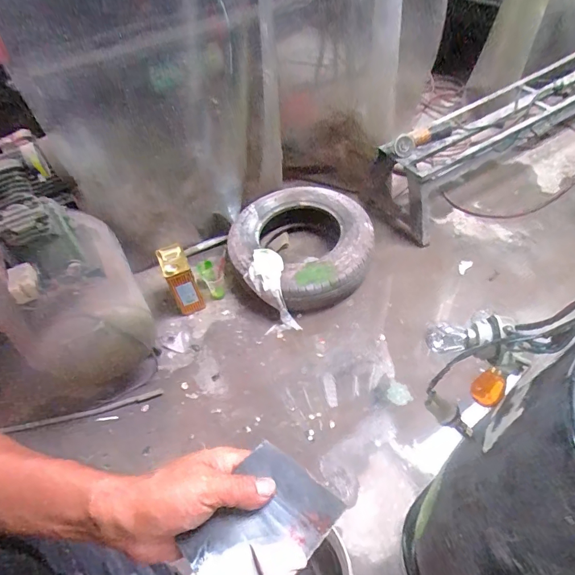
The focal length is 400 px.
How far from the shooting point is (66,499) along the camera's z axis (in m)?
0.31

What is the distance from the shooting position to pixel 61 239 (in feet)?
3.75

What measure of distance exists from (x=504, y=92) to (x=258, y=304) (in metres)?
1.77

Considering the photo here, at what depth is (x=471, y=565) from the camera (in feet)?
1.03

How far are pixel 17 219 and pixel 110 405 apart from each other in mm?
738

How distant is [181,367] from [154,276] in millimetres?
562

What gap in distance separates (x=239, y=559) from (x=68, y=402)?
4.426ft

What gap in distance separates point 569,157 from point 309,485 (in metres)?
2.63

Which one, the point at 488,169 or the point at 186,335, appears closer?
the point at 186,335

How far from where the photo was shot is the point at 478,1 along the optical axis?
2.23 m

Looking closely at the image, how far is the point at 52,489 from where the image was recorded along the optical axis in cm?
31.6

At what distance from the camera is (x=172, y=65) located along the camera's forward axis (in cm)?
210.7

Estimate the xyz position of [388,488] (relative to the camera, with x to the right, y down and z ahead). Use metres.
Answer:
(0.313, 0.622, 1.242)

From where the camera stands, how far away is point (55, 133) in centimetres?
149.1

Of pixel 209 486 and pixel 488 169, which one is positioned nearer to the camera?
pixel 209 486

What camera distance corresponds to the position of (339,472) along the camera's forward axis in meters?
1.25

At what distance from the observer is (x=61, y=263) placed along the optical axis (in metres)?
1.13

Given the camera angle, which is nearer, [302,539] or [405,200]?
[302,539]

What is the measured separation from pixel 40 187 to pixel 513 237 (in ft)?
6.53

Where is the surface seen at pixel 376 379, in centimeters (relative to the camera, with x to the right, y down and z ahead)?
(32.9, 33.7, 147.7)

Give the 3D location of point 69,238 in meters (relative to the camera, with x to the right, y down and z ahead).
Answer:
(-0.636, -0.145, 1.173)

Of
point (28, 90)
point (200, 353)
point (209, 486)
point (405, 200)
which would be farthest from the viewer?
point (405, 200)

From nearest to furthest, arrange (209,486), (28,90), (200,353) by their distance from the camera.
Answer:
(209,486) → (28,90) → (200,353)
